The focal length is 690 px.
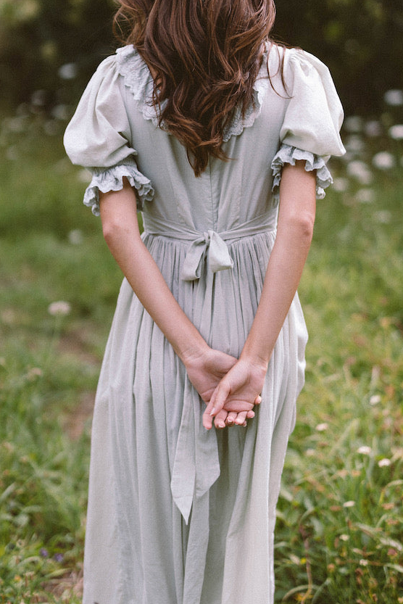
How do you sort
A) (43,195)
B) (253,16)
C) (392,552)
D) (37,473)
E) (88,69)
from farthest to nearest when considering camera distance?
(88,69), (43,195), (37,473), (392,552), (253,16)

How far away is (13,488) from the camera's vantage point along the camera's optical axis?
8.04ft

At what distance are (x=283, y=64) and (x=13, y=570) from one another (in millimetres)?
1661

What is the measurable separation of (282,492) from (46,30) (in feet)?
21.4

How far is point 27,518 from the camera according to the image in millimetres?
2357

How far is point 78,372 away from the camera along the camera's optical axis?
11.4 feet

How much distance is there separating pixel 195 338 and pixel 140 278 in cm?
17

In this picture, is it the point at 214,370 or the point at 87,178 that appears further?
the point at 87,178

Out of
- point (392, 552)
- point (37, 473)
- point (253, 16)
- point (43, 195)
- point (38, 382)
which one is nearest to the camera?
point (253, 16)

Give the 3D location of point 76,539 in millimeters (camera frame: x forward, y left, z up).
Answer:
(2390, 428, -806)

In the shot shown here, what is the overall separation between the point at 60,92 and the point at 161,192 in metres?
6.54

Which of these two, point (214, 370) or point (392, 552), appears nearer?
point (214, 370)

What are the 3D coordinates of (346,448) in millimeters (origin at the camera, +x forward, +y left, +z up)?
(2539, -521, -524)

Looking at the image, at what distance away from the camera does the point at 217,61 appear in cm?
139

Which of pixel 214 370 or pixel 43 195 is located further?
pixel 43 195

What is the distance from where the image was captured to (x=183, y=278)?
1.54 meters

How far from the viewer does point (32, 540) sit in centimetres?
239

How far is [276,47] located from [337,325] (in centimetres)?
214

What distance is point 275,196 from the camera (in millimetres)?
1564

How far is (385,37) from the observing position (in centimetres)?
667

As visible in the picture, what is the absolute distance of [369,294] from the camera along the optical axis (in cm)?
374

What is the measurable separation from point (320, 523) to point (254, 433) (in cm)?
85

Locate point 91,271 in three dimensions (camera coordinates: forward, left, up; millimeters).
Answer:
(4465, 717, 199)
